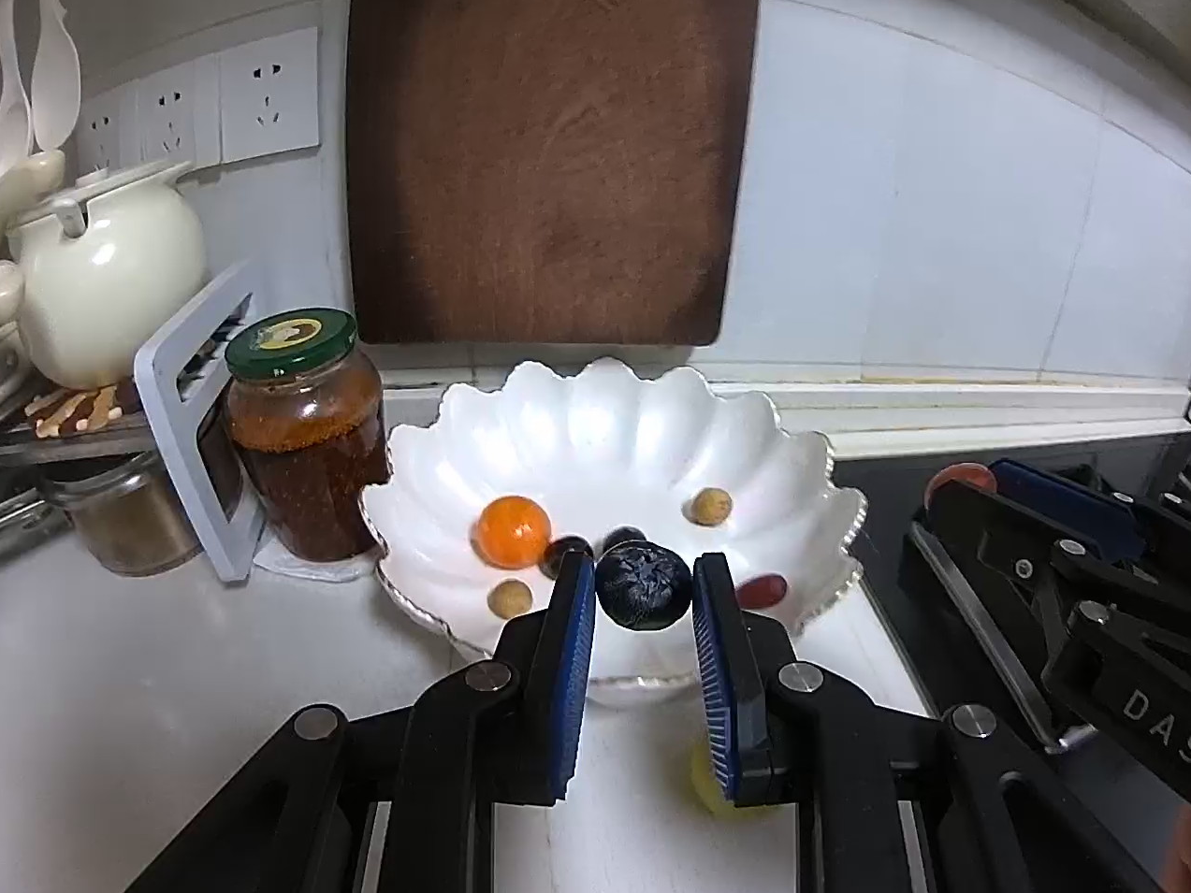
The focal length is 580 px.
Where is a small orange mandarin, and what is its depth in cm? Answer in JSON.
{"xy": [515, 532], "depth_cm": 32.0}
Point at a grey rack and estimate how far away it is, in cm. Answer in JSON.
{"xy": [192, 396], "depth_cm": 25.0}
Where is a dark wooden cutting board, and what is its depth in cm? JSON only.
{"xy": [557, 86], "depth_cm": 31.4}
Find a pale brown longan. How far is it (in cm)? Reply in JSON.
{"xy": [708, 505], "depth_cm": 37.1}
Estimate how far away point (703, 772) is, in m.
0.207
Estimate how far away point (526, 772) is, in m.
0.063
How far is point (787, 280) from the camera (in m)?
0.442
